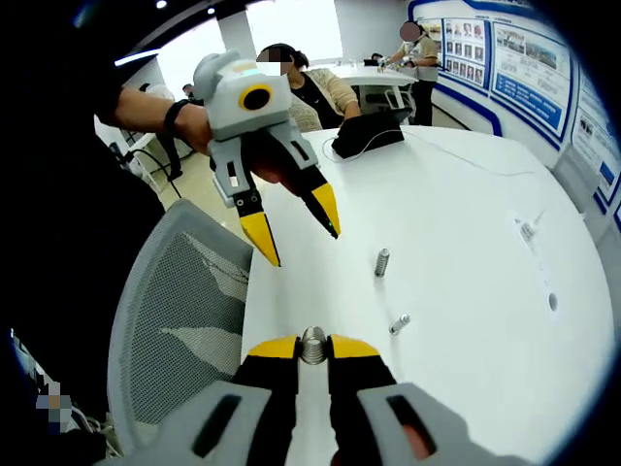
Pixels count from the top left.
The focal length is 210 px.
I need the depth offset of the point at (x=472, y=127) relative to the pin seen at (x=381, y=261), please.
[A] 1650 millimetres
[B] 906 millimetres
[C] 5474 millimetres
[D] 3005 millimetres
[A] 1650 millimetres
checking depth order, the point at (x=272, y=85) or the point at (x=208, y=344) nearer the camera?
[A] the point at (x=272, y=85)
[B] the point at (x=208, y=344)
[A] the point at (x=272, y=85)
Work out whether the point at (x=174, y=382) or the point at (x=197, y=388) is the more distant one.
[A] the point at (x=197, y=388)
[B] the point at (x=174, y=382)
[A] the point at (x=197, y=388)
